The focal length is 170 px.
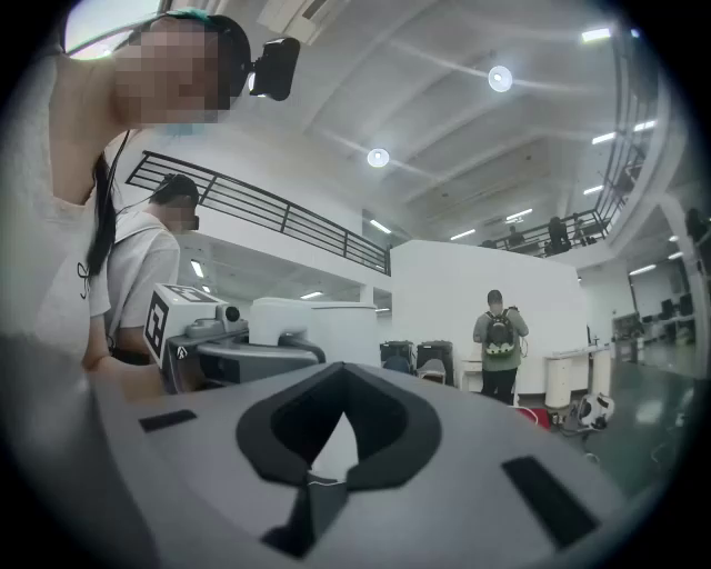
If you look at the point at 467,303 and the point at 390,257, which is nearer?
the point at 467,303

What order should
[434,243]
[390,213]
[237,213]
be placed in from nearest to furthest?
1. [237,213]
2. [434,243]
3. [390,213]

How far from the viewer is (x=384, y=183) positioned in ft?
16.58

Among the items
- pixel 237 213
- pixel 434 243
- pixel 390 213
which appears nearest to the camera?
pixel 237 213

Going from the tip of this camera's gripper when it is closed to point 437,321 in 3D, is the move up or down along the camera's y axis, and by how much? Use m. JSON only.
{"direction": "down", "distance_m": 0.753}

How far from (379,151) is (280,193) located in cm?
244.2

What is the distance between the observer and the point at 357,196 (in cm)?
488.6

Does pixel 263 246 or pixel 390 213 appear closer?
pixel 263 246

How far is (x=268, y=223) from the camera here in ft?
9.79

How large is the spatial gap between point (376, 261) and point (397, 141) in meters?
3.45

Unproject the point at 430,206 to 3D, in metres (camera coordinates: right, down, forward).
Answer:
(2.922, -2.885, 5.657)

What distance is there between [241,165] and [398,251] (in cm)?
442.2

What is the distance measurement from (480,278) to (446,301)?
82.2 centimetres

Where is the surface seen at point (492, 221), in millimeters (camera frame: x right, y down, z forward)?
(5665, -2481, 5417)

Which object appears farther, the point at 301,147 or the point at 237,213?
the point at 301,147

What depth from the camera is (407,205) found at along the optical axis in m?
5.79

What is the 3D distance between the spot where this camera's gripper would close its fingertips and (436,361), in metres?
2.81

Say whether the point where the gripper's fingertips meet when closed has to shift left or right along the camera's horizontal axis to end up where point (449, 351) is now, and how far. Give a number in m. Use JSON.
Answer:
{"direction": "right", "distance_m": 1.655}

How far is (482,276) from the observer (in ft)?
8.84

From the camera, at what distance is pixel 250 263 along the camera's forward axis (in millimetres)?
3429

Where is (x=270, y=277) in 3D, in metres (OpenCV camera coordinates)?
(-2.172, -0.152, 4.196)

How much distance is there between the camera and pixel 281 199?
2993 mm

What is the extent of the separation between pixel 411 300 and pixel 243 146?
5.52 m

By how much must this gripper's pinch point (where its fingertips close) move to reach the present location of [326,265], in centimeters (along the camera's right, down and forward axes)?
(-54.2, -42.6, 333.6)

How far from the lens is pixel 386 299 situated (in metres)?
5.19

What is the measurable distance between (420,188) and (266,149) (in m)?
4.81

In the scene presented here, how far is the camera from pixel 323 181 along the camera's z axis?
4196 mm
